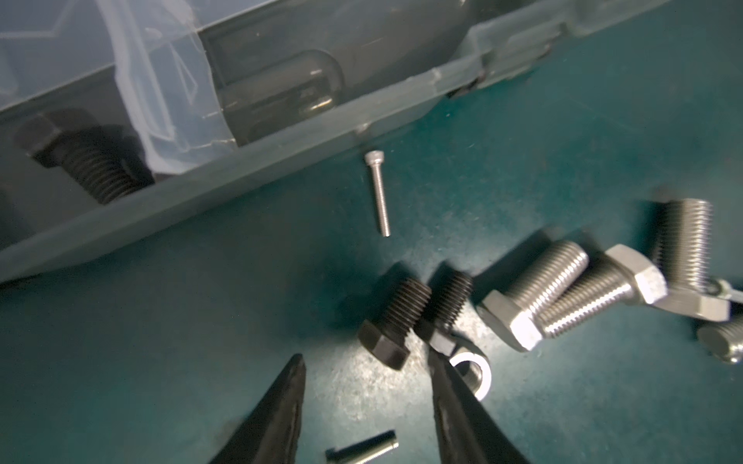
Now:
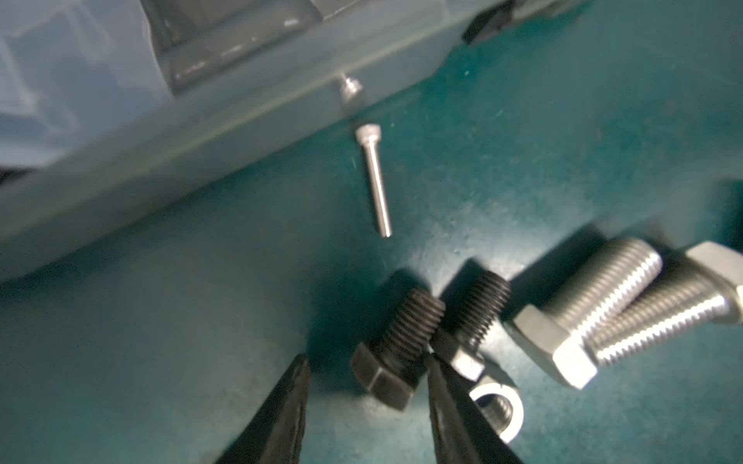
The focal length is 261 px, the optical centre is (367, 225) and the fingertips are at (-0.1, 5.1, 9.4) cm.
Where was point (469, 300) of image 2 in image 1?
[442, 294]
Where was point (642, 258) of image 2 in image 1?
[575, 255]
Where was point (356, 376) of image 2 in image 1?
[362, 343]
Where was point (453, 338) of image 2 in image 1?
[431, 325]
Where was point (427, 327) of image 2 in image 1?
[418, 306]
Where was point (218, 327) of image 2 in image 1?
[246, 308]
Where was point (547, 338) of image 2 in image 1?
[507, 314]
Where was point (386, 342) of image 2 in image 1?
[386, 318]
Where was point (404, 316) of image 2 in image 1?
[399, 298]
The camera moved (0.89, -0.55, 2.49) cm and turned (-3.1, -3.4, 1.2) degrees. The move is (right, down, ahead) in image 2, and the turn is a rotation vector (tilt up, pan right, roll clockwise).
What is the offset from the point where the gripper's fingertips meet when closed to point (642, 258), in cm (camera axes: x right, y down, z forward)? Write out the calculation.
In image 1: (575, 255)
Lens distortion: small
With the camera's turn undone = (575, 255) rotated by (3.1, 3.4, -1.2) degrees = (601, 237)
Disparity in x = 601 - 642 = -41 px
Pixels from centre = 601 - 367 = 234 px
Depth = (focal length * move right - pixels from centre * move ahead) / disparity = (261 * 0.89 - 234 * 2.49) / (-41) = (232.29 - 582.66) / (-41) = -350.37 / (-41) = 8.5 cm
Right of the camera = (x - centre x) * depth / focal length = (642 - 367) * 8.5 / 261 = 9.0 cm
Down from the camera = (y - centre y) * depth / focal length = (258 - 225) * 8.5 / 261 = 1.1 cm
From the fingertips = (right, down, depth) - fingertips = (9.0, 1.1, 8.5) - (-0.1, 5.1, 9.4) = (9.1, -4.0, -0.9) cm
Between the fingers? no
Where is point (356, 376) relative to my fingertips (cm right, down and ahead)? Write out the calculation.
In image 1: (362, 343)
Lens distortion: small
With the camera's turn undone = (362, 343) rotated by (3.1, 3.4, -1.2) degrees = (380, 326)
Disparity in y = 326 - 376 = -50 px
Pixels from centre = 326 - 225 = 101 px
Depth = (focal length * move down - pixels from centre * move ahead) / disparity = (261 * (-0.55) - 101 * 2.49) / (-50) = (-143.55 - 251.49) / (-50) = -395.04 / (-50) = 7.9 cm
Right of the camera ~ -0.3 cm
Down from the camera ~ 4.3 cm
From the fingertips = (right, down, depth) - fingertips = (-0.3, 4.3, 7.9) - (-0.1, 5.1, 9.4) = (-0.2, -0.8, -1.5) cm
Between the fingers? maybe
